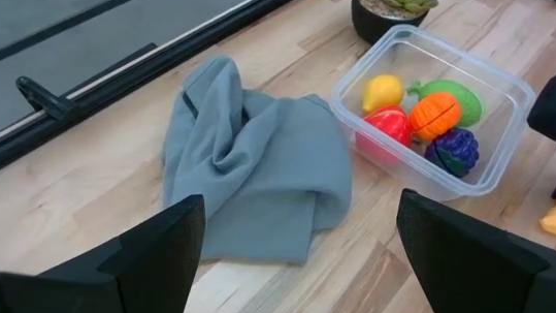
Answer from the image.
(1) Pick the farther one: pixel <199, 5> or the grey cloth seen at <256, 166>.
Solution: pixel <199, 5>
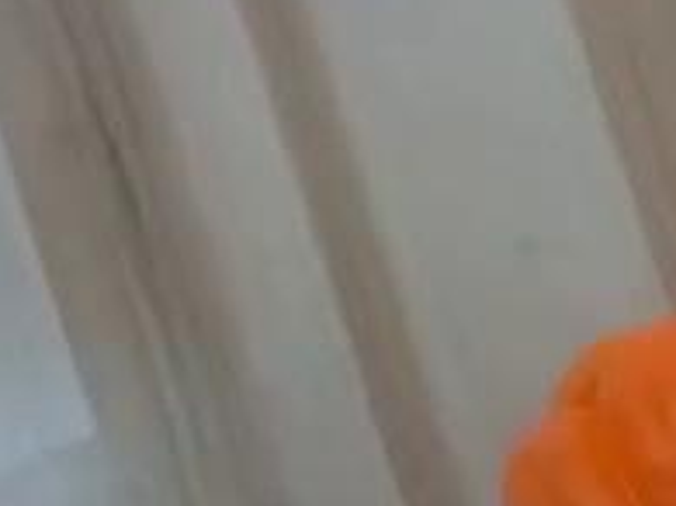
(2) Pick the farther one: pixel <636, 272> or pixel <29, 74>.
Solution: pixel <29, 74>
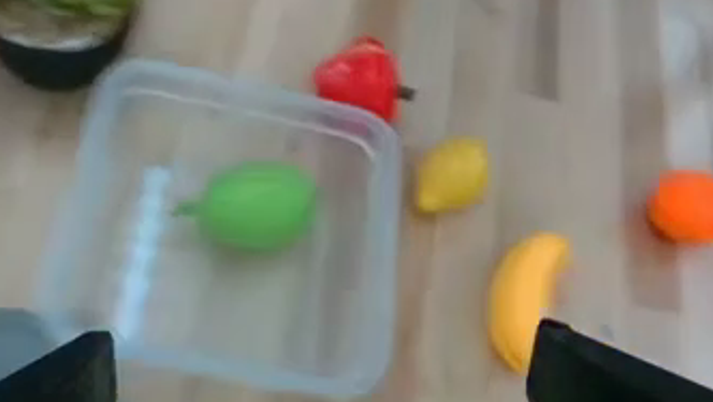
(3) Pick the farther one: the tupperware seen at <183, 321> or pixel <441, 26>.
Solution: pixel <441, 26>
